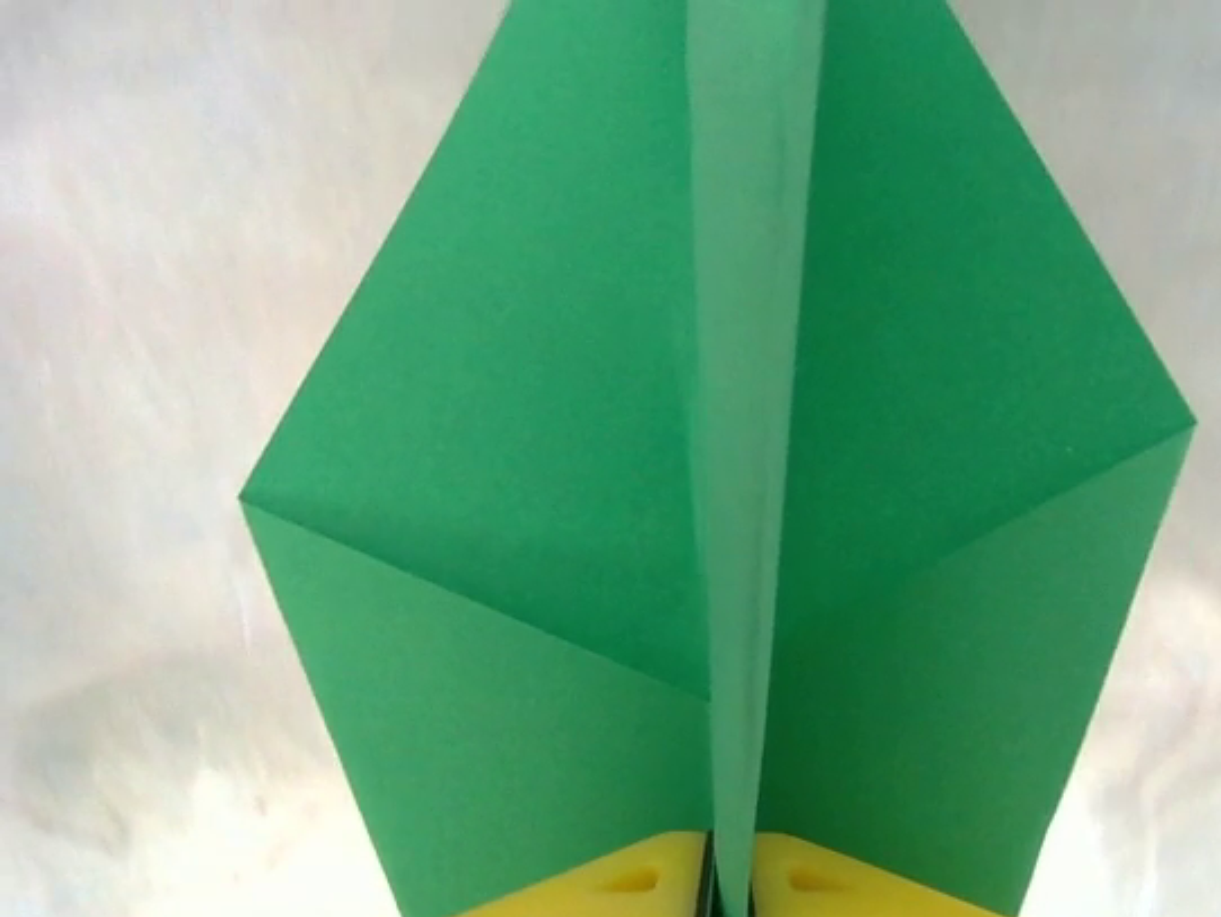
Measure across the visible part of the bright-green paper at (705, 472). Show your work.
Actual size ≈ 8.3 cm
Edge pixels: (333, 338), (1121, 622)
Size in the image = √((1121 - 333)² + (622 - 338)²) = 838 px
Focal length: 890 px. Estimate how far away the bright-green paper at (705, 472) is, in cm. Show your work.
Distance = focal length · actual size / size in the image = 890 · 8.3 / 838 = 8.8 cm
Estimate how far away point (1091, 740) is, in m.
0.135
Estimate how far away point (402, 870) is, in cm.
10.5
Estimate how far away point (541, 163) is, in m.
0.082
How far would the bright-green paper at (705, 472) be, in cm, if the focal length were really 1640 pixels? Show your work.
Distance = focal length · actual size / size in the image = 1640 · 8.3 / 838 = 16.2 cm
